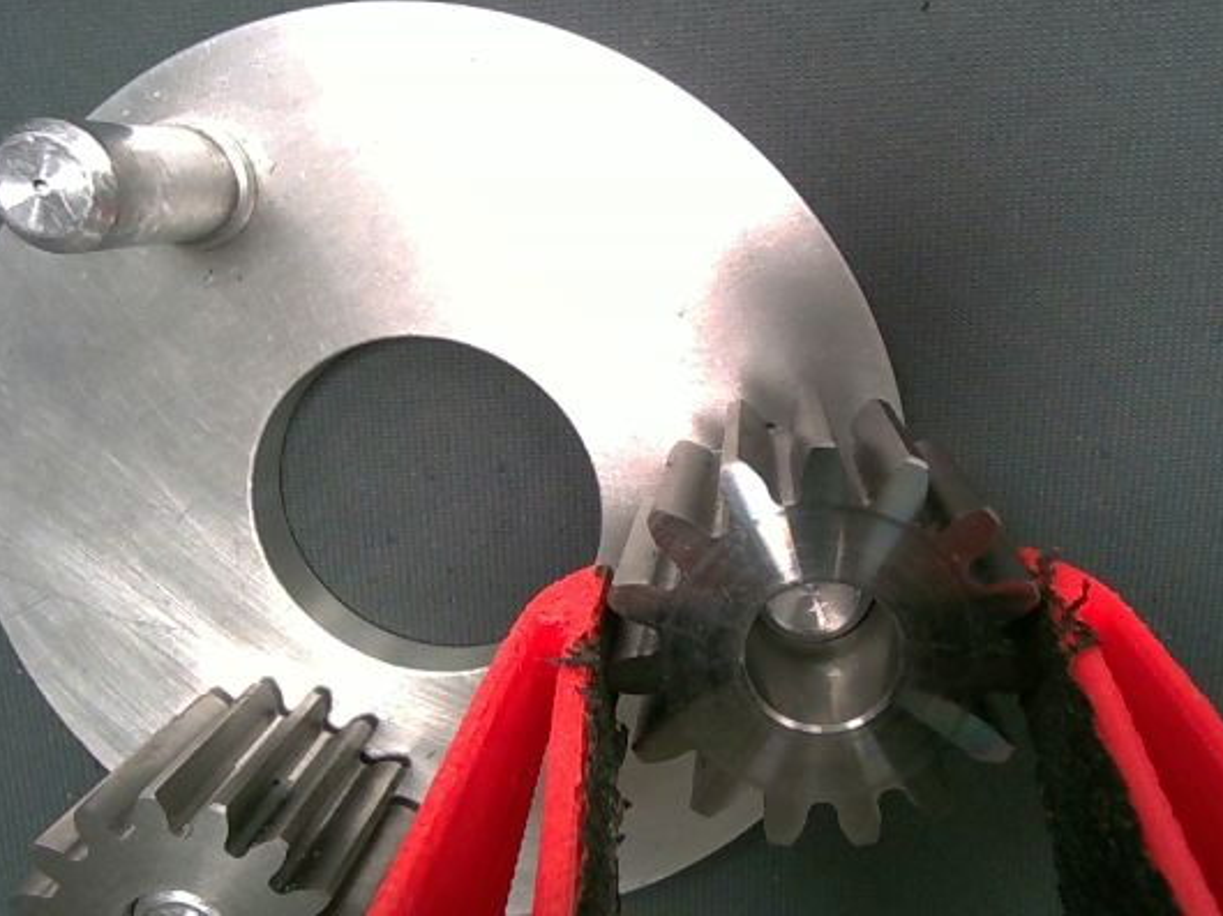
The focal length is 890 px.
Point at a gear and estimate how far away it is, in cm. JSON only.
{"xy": [824, 649], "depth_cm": 8.9}
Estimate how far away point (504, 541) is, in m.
0.132
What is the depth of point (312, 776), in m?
0.121
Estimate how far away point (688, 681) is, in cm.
8.3
